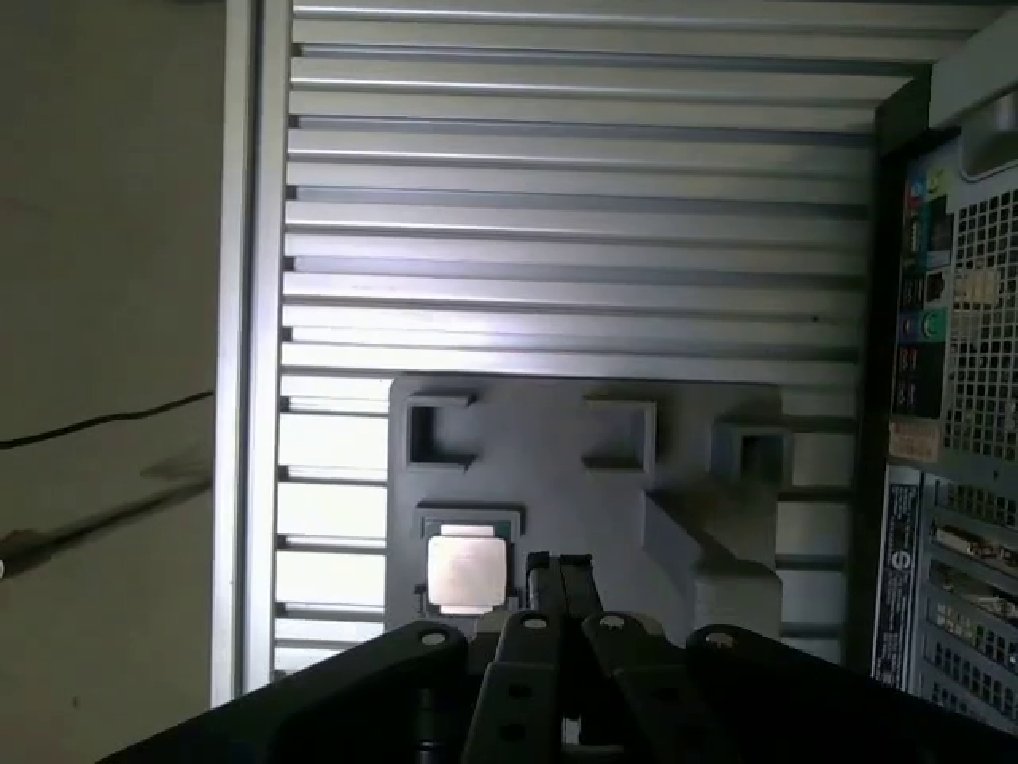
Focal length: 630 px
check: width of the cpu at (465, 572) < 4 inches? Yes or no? Yes.
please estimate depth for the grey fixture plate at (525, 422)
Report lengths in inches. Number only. 14
